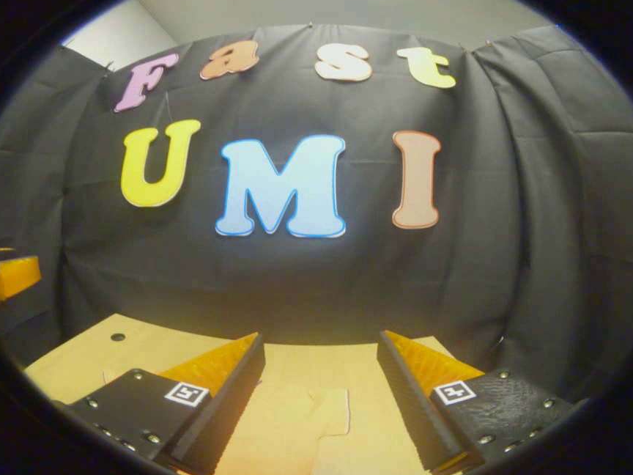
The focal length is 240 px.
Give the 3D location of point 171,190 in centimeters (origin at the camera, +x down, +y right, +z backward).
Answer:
(-17.0, -46.7, -64.0)

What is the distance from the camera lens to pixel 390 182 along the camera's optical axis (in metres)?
0.645

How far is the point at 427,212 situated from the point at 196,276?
72.6 centimetres

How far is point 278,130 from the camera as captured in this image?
66.9 cm

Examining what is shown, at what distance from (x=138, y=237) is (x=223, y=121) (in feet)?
1.747

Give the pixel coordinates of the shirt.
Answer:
(310, 423)

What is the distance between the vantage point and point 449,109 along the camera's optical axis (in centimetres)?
66.3

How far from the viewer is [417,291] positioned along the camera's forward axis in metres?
0.642

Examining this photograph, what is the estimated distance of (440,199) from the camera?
64.0 cm

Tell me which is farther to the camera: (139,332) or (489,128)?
(489,128)

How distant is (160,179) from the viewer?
636 mm

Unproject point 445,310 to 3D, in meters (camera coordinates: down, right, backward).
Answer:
(0.263, 0.403, -0.629)

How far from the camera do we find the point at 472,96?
0.651m

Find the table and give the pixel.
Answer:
[94,352]

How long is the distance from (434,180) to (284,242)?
50.0 cm

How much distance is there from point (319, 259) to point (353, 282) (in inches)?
4.80

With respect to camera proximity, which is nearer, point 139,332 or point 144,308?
point 139,332

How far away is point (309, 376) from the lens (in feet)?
1.619
